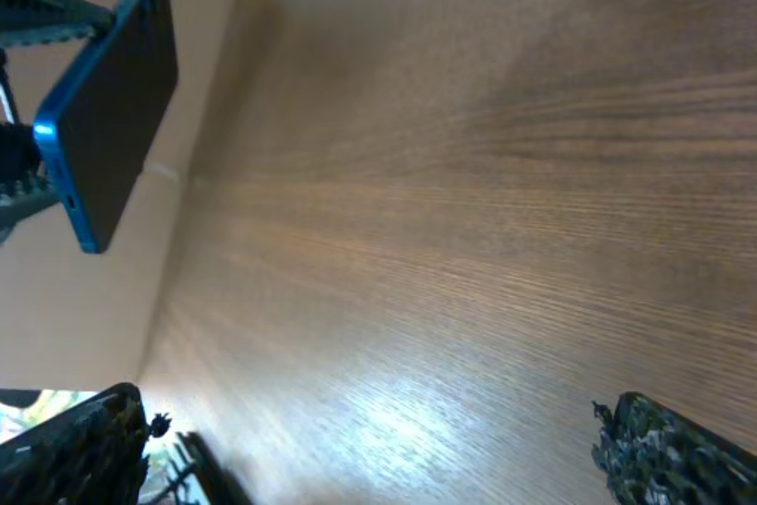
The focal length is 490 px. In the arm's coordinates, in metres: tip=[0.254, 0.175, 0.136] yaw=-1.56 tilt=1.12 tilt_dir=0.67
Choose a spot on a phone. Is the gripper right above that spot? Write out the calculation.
Phone: at (103, 109)
Where the gripper would land: (692, 418)
Gap right in the image: about -0.128 m
Gap up in the image: about 0.119 m
Image right, in the arm's axes = (cos(yaw), sin(yaw)) = (cos(-1.56), sin(-1.56)) = (0.011, -1.000)
Image up, in the arm's axes = (-sin(yaw), cos(yaw)) = (1.000, 0.011)
Move = gap right * image right + gap up * image up = -0.128 * (0.011, -1.000) + 0.119 * (1.000, 0.011) = (0.118, 0.129) m
Target = tip + move = (0.254, 0.175) + (0.118, 0.129) = (0.372, 0.304) m
Length of the move = sqrt(0.118^2 + 0.129^2) = 0.175 m
Lined up (within 0.02 m)? 0.175 >= 0.02, so no
